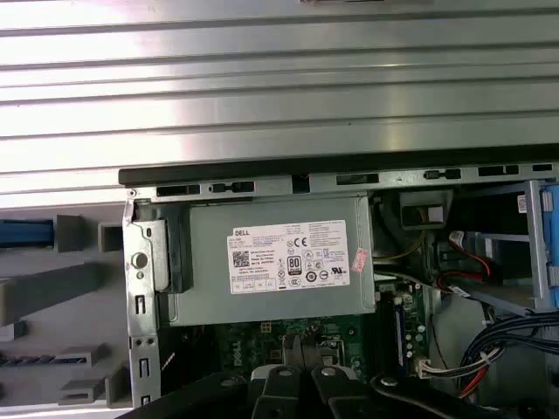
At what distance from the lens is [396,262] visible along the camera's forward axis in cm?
37.1

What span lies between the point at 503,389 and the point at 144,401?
1.257 ft

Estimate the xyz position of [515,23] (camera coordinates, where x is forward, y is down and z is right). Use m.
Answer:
(0.394, -0.219, 0.272)

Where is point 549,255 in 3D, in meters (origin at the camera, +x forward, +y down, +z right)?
(0.220, 0.027, 0.174)

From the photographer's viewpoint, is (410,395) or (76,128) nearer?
(410,395)

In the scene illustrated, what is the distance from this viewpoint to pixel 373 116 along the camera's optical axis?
0.389m

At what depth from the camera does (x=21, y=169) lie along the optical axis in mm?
377

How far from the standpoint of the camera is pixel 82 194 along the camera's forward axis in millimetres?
378

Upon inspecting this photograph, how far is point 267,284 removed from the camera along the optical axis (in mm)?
222

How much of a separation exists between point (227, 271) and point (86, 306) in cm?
23.7

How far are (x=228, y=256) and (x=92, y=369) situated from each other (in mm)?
259

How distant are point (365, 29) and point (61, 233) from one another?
39.1cm

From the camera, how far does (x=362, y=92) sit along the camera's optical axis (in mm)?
389

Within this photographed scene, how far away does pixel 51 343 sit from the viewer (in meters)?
0.365

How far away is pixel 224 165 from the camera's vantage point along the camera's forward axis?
0.696 feet

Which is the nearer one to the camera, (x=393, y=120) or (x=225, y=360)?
(x=225, y=360)

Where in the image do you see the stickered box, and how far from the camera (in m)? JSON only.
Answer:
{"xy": [272, 263], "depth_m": 0.222}

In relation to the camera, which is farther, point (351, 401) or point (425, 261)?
point (425, 261)
